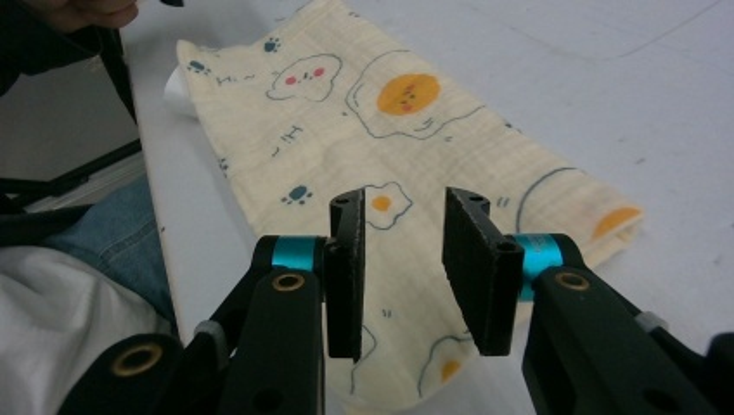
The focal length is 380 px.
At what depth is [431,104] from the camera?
0.217 metres

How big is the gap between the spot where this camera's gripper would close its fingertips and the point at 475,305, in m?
0.037

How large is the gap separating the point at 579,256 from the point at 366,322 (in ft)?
0.316

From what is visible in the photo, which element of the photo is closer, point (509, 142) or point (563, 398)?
point (563, 398)

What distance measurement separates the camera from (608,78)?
205 millimetres

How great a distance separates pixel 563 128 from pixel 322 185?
13.0cm

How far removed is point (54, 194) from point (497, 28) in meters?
1.713

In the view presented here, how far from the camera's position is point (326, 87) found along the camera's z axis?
0.263 m

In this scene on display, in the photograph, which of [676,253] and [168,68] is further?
[168,68]

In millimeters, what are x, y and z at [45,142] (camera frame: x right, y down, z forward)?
(-1365, -275, 1590)

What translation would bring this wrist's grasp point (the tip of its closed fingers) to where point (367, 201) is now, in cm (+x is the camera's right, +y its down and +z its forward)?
(-0.8, -0.9, 8.3)

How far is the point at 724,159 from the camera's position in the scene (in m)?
0.163

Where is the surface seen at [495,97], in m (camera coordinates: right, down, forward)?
(0.075, -0.063, 0.217)

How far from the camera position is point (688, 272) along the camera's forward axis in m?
0.140

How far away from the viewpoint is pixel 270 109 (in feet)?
0.864

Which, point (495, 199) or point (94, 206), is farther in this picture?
point (94, 206)

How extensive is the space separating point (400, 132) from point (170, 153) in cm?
16.6

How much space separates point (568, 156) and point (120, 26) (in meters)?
0.368

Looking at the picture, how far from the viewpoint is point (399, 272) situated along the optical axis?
0.548 feet

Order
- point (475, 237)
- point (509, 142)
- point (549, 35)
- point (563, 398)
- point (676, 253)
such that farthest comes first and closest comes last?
point (549, 35), point (509, 142), point (676, 253), point (475, 237), point (563, 398)

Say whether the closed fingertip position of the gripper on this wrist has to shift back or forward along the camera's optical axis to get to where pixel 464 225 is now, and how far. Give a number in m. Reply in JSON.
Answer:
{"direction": "back", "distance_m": 0.022}

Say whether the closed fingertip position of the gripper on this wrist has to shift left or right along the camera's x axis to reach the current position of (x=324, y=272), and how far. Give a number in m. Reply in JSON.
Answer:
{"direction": "left", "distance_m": 0.017}

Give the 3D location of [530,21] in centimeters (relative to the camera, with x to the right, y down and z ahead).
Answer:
(11.0, -12.5, 25.1)

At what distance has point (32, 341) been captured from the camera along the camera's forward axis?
23.7cm

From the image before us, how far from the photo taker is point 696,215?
0.152m

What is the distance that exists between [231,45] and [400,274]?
0.915 ft

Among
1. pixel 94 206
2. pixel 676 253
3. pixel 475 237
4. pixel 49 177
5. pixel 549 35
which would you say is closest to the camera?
pixel 475 237
